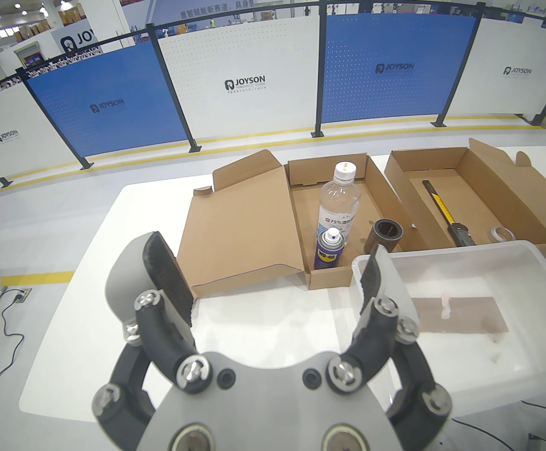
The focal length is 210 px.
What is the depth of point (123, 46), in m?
1.715
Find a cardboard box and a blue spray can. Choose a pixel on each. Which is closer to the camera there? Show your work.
Cardboard box: at (247, 232), depth ≈ 42.4 cm
Blue spray can: at (330, 243), depth ≈ 31.6 cm
Compare the depths: 31.6 < 42.4
Closer to the camera: blue spray can
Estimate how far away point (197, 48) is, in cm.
177.2
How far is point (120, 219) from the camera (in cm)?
55.4
